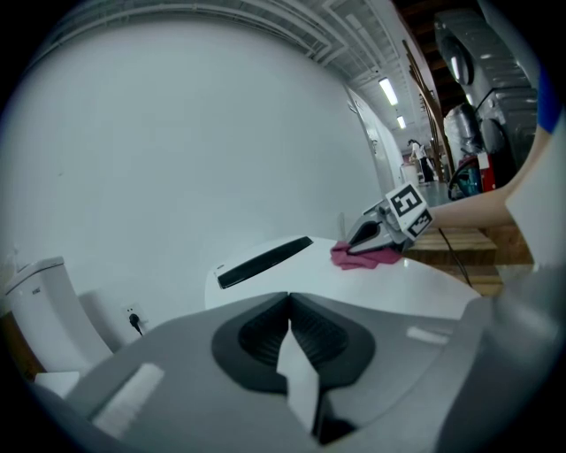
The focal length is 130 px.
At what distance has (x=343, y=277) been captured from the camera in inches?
9.59

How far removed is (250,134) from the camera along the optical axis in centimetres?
58.1

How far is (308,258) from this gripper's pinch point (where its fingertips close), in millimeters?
237

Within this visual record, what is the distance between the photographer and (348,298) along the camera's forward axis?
0.191 metres

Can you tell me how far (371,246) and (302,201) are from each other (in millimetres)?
546

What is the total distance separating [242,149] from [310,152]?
0.475 m

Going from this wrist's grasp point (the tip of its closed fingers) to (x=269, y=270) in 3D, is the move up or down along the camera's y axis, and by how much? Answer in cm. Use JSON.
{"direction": "down", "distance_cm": 5.6}

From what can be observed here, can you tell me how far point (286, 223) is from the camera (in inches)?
26.62

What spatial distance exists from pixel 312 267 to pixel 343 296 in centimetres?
10.8

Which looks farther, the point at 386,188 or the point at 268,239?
the point at 386,188

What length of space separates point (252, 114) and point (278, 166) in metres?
0.333

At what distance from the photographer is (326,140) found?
95.7 cm

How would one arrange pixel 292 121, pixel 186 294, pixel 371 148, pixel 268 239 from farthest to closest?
pixel 371 148 → pixel 292 121 → pixel 268 239 → pixel 186 294

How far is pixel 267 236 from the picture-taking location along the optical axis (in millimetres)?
608

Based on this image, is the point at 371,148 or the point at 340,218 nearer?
the point at 340,218

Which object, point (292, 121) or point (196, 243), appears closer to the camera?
point (196, 243)

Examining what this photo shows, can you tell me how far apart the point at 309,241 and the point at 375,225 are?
21.3 cm

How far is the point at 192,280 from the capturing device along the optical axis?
41.4 cm

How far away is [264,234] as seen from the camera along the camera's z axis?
0.601m

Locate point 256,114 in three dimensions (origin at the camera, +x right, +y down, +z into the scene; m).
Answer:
(-0.161, -0.613, 0.604)

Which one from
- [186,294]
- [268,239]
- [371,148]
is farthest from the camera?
[371,148]

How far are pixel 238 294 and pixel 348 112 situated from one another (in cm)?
217.1

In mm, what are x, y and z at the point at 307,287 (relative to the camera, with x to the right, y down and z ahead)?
(40, 117, 239)

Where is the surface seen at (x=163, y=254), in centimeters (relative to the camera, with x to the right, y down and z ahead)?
(-42.9, 10.1, 36.4)

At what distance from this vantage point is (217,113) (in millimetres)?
481

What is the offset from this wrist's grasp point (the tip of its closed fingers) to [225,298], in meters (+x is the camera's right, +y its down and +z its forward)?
(-0.130, 0.093, 0.124)

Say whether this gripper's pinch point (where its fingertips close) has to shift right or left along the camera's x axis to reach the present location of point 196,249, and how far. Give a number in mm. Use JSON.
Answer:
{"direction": "left", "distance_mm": 337}
